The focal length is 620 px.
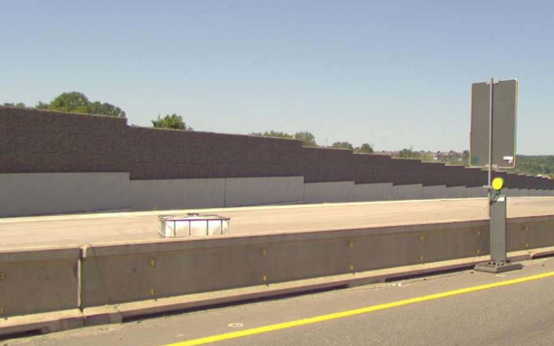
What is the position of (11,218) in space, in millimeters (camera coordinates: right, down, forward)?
(-10476, 1742, 24976)

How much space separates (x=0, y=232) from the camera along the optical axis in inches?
776

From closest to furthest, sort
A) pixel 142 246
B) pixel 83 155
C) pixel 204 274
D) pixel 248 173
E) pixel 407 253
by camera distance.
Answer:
pixel 142 246 < pixel 204 274 < pixel 407 253 < pixel 83 155 < pixel 248 173

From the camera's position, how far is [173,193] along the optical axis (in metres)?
39.2

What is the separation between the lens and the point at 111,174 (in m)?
35.0

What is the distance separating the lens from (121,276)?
259 inches

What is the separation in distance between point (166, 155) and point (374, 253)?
3120cm

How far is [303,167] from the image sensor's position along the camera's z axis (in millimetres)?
53339

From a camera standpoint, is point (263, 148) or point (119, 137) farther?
point (263, 148)

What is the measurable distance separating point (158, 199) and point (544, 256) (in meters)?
29.3

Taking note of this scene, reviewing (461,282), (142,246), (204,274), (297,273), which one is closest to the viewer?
(142,246)

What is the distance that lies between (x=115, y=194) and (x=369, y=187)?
1363 inches

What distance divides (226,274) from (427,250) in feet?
12.0

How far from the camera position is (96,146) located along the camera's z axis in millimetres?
34283

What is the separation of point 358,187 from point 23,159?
37560 mm

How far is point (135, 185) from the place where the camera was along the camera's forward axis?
36419mm

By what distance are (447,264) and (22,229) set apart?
50.9ft

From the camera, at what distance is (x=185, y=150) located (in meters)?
40.4

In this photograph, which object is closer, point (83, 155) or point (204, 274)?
point (204, 274)

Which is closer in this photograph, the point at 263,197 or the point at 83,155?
the point at 83,155

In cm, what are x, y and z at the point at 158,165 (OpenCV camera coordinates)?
(-720, -45, 3841)

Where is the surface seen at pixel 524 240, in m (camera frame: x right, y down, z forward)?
(4.53, 1.19, 11.26)

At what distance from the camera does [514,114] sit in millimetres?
14380
